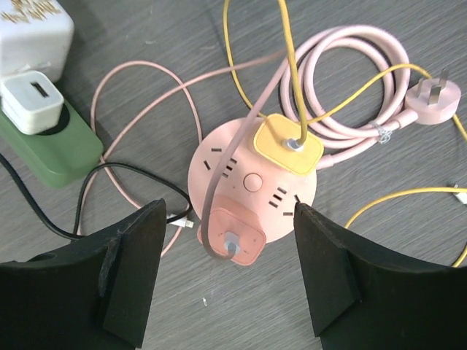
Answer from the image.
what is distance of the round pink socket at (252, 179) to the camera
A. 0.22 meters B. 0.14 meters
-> A. 0.22 meters
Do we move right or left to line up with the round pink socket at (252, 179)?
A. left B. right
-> B. right
